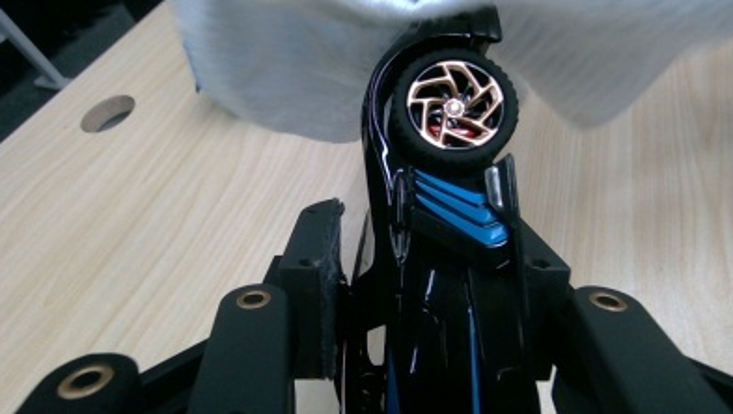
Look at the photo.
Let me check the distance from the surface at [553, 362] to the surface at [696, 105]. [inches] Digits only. 10.5
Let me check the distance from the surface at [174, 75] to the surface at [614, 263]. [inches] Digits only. 15.1
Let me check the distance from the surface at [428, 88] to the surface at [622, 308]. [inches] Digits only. 2.1
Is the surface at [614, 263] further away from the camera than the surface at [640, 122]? no
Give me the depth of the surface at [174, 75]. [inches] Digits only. 14.9
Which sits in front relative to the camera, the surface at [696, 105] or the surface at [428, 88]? surface at [428, 88]
